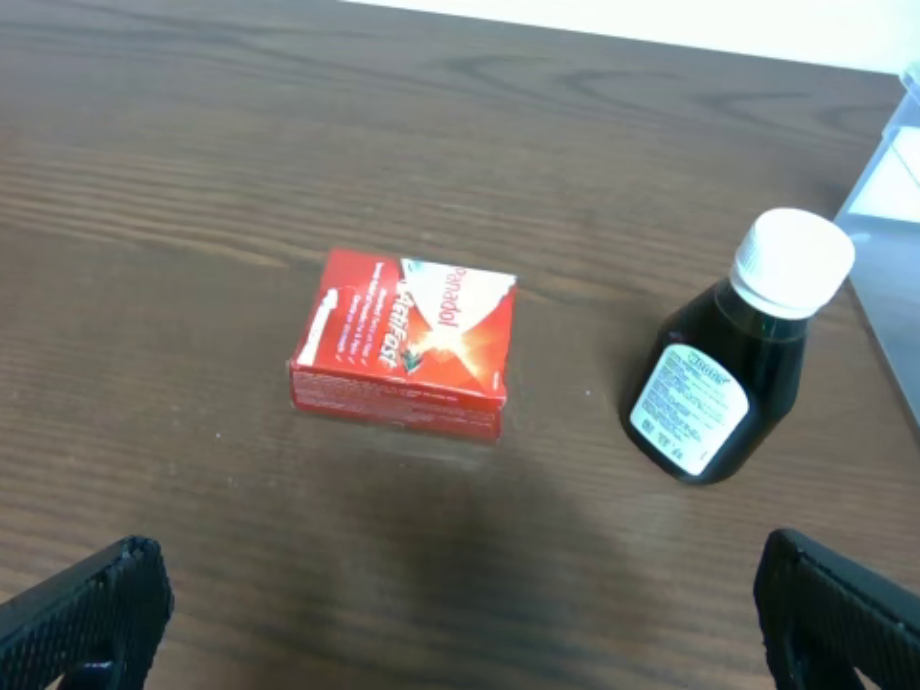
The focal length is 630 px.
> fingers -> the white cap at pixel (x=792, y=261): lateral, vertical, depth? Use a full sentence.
To land the fingertips on the white cap at pixel (x=792, y=261), translate the gripper 0.101 metres to the right, 0.015 metres up and 0.103 metres forward.
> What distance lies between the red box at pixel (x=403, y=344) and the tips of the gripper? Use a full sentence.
The gap between the jaw tips and the red box at pixel (x=403, y=344) is about 0.159 metres.
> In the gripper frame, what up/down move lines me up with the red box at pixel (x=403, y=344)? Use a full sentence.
The up/down move of the end effector in its own frame that lines it up with the red box at pixel (x=403, y=344) is 0.037 metres down.
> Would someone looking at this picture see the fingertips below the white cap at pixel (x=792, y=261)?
Yes.
